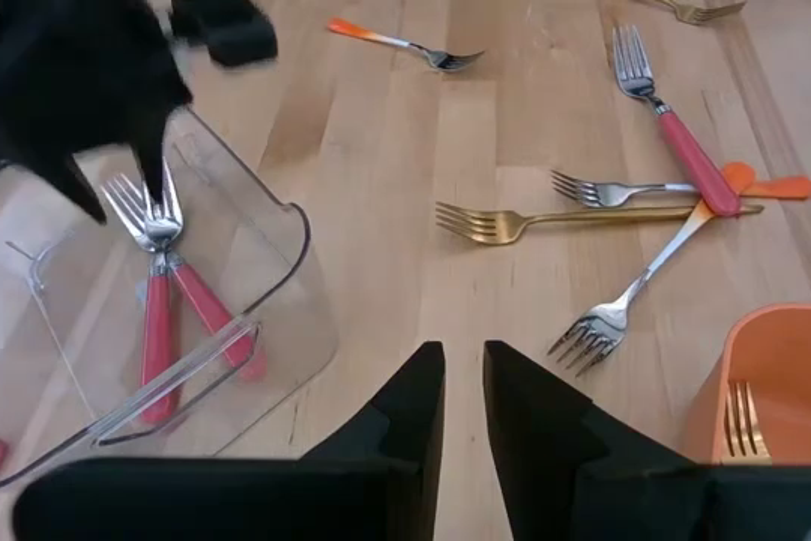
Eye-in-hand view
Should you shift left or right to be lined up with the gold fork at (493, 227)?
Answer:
right
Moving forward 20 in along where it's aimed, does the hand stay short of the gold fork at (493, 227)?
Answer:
no
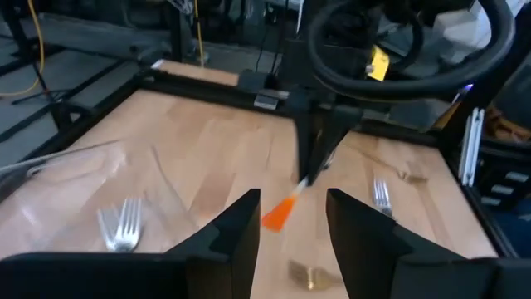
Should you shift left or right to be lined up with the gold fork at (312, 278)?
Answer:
right
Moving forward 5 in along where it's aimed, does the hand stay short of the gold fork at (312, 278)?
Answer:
yes
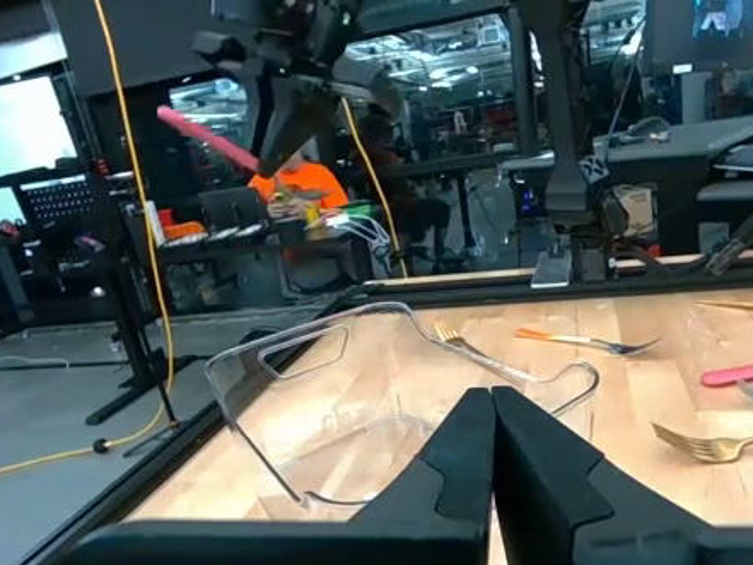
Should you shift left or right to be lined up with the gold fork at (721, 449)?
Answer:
right
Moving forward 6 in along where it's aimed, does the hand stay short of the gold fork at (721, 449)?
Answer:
yes
